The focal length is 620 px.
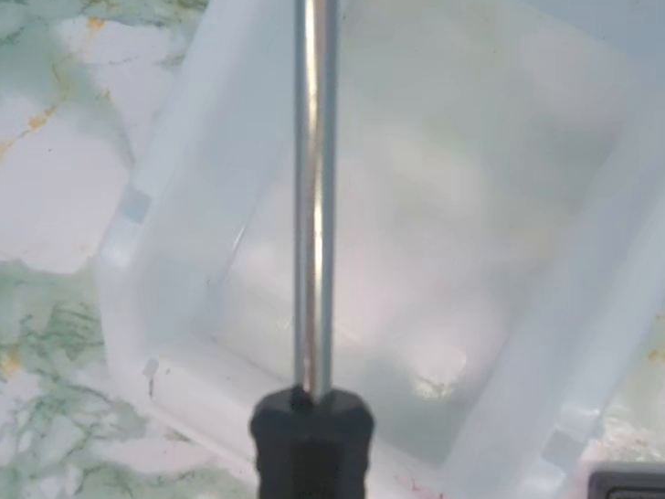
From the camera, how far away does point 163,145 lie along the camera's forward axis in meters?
0.149

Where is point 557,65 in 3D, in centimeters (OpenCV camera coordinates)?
(7.4, -5.5, 22.2)

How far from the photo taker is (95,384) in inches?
8.84

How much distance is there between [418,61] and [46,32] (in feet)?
0.456

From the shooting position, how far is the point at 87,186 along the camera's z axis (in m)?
0.232

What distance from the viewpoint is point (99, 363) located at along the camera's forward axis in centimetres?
22.5

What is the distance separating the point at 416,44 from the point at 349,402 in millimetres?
171

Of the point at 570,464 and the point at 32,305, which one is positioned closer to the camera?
the point at 570,464

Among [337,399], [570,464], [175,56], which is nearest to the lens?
[337,399]

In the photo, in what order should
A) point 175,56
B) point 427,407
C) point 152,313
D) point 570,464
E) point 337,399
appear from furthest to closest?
point 175,56
point 427,407
point 152,313
point 570,464
point 337,399

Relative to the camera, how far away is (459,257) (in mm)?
218

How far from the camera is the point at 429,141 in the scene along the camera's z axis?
0.730ft

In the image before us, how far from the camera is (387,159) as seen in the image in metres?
0.223

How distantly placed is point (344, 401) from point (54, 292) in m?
0.186

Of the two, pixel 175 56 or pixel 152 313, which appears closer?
pixel 152 313

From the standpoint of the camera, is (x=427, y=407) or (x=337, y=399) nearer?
(x=337, y=399)

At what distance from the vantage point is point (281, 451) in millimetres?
74

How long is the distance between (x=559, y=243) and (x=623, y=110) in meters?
0.045

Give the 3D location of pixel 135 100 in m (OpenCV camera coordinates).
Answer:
(-0.073, -0.050, 0.234)

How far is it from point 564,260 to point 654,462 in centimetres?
7.2

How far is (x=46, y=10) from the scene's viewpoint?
0.239 meters

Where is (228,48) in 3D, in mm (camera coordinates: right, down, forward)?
(-25, -43, 151)

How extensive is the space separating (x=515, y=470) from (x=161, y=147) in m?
0.109
